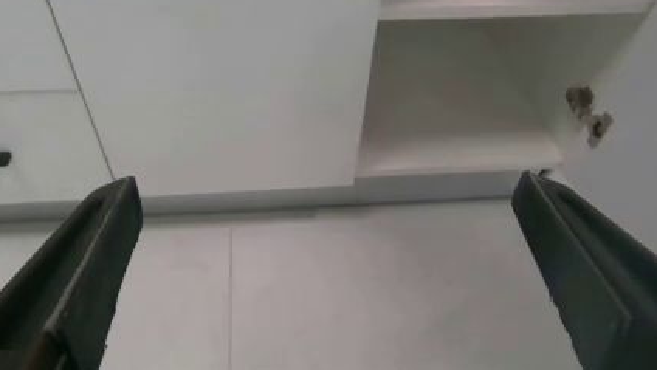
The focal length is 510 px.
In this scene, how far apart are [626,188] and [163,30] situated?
2.309ft

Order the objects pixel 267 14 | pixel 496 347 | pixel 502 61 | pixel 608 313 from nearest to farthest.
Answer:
pixel 608 313, pixel 267 14, pixel 496 347, pixel 502 61

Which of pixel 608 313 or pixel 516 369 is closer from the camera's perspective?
pixel 608 313

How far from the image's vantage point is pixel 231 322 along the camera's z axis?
791mm

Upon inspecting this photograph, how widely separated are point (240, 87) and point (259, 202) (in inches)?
11.68

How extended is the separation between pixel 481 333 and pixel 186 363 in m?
0.476

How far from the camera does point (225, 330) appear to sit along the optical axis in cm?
78.1

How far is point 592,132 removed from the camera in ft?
2.777

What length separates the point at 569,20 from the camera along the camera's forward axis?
2.877 ft

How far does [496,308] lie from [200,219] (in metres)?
0.550

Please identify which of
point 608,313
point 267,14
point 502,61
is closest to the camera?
point 608,313

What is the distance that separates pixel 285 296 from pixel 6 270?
47.9 cm

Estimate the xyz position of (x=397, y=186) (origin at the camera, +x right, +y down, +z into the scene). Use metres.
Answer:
(0.126, 0.004, 0.962)

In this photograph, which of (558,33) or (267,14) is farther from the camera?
(558,33)

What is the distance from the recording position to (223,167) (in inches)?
31.44

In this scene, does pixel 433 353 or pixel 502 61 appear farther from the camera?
pixel 502 61

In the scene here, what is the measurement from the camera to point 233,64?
2.189 feet

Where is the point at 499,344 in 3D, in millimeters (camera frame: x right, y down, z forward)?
(275, 260, 821)

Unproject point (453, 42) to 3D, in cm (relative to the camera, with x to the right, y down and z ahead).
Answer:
(27.0, -31.2, 114.9)

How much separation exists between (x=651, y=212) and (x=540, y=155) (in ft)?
0.712

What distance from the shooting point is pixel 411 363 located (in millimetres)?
778

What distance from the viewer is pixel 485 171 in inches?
35.91

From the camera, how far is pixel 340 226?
3.115ft
